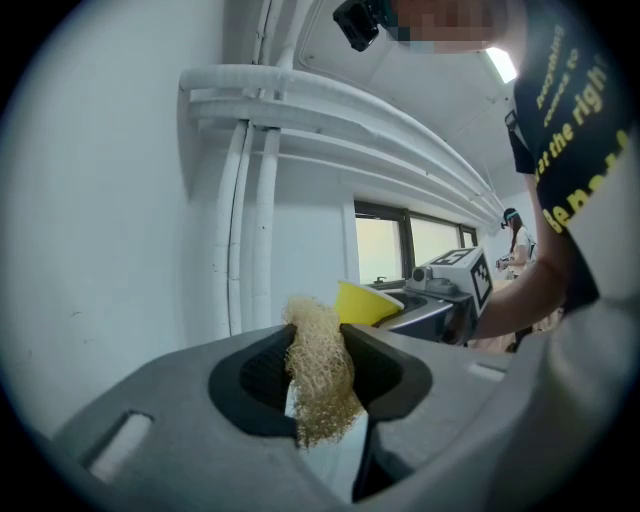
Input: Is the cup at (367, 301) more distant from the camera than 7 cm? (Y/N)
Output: Y.
